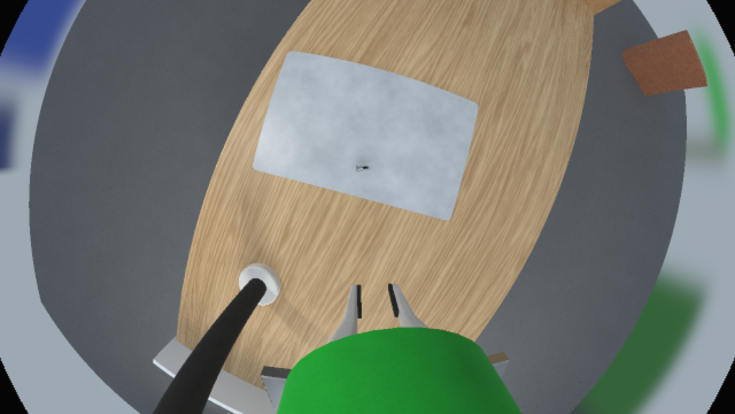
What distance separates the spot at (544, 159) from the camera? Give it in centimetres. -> 47.0 cm
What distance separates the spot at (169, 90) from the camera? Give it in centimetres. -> 114.4 cm
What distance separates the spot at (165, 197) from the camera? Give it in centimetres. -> 124.4 cm
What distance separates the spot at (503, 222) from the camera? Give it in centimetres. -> 48.5 cm
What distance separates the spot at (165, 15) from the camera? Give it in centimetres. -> 103.2 cm
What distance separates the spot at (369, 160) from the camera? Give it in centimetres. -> 45.0 cm
